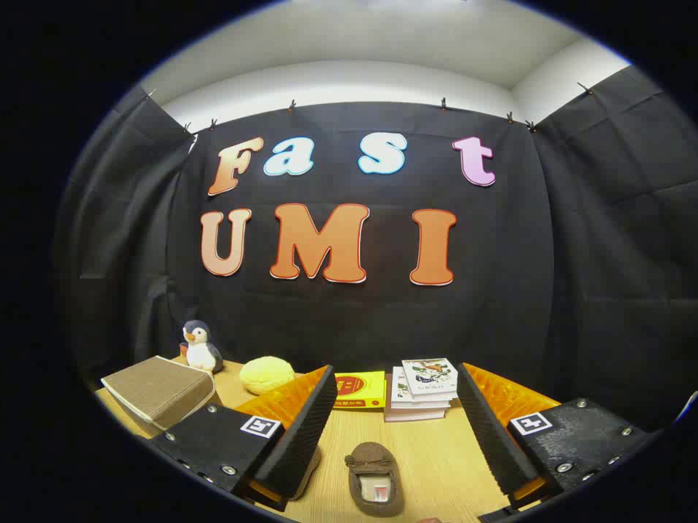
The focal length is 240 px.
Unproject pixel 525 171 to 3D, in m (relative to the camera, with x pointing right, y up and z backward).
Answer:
(0.736, 0.476, -0.759)

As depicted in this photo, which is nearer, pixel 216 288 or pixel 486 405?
pixel 486 405

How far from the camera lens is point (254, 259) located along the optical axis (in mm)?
896

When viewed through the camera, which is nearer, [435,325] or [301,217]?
[435,325]

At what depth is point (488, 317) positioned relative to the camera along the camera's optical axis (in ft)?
2.460

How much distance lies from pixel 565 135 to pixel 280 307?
1.507 metres

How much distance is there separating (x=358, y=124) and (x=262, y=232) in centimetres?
66.2

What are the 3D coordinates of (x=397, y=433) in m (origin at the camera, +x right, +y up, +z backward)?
(0.080, -0.430, -0.383)

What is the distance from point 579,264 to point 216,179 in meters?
1.666

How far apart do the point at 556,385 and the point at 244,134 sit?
2.012 m

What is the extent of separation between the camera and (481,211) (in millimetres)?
787

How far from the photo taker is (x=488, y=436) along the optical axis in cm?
6.0

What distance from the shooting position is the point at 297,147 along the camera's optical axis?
927 mm

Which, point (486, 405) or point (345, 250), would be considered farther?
point (345, 250)

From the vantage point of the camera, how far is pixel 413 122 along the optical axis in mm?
863

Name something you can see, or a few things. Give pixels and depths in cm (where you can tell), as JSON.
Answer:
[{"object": "grey-brown storage box", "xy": [158, 391]}, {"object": "wooden table", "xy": [435, 451]}, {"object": "yellow round cushion", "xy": [267, 374], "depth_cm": 55.0}, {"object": "brown slipper-style shoe", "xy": [375, 479]}, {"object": "yellow book", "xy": [360, 391], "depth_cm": 51.3}, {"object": "penguin plush", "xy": [201, 348]}]

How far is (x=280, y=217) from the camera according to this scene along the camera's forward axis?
0.887 meters

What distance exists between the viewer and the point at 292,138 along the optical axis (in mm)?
943
